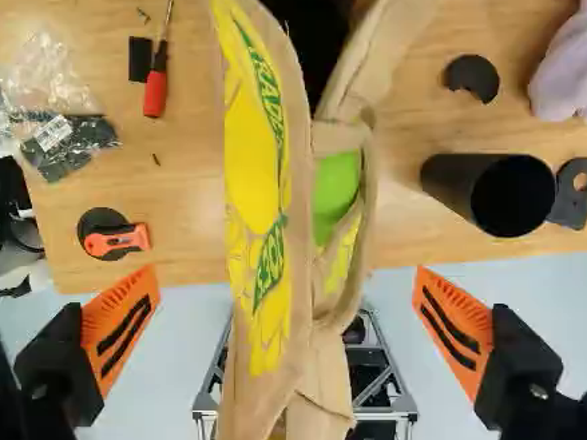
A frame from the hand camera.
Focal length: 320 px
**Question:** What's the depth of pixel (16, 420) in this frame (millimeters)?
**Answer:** About 102 millimeters

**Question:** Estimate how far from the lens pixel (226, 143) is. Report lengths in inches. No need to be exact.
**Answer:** About 17 inches

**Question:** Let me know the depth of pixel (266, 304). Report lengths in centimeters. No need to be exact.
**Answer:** About 32 centimeters

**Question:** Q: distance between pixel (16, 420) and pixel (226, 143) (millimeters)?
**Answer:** About 363 millimeters

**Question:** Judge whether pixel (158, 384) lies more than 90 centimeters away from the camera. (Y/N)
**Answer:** Y

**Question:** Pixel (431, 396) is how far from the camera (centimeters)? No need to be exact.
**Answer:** About 140 centimeters

